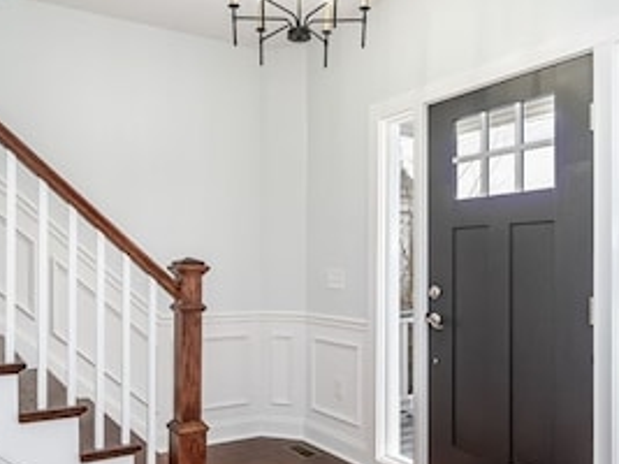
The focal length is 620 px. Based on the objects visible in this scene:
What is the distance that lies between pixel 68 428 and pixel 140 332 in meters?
1.24

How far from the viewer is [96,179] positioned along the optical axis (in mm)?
3867

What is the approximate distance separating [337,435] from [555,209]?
81.5 inches

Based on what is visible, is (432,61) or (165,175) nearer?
(432,61)

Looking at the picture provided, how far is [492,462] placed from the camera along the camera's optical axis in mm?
2882

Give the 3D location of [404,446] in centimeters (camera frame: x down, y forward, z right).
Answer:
(137, 390, 60)

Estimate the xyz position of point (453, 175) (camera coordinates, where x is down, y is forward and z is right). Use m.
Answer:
(-0.28, 3.20, 0.73)

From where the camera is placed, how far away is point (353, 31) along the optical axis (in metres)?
3.89

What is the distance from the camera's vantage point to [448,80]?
318 centimetres

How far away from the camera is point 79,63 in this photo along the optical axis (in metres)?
3.86

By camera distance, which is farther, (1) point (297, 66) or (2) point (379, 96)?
(1) point (297, 66)

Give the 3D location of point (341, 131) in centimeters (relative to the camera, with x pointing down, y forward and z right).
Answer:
(-63, 398, 20)

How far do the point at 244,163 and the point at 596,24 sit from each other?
2488 millimetres

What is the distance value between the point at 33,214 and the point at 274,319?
5.60ft

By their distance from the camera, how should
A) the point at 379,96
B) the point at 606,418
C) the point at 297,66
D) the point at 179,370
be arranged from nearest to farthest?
1. the point at 606,418
2. the point at 179,370
3. the point at 379,96
4. the point at 297,66

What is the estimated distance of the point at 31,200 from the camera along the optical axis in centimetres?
361

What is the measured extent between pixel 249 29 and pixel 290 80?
0.49m

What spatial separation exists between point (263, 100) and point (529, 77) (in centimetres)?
213

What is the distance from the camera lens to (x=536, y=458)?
2.70 meters

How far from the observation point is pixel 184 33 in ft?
13.8

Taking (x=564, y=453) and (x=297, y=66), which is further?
(x=297, y=66)

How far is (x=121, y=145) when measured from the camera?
398 centimetres

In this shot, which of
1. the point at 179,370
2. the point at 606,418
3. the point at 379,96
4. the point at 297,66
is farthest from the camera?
the point at 297,66
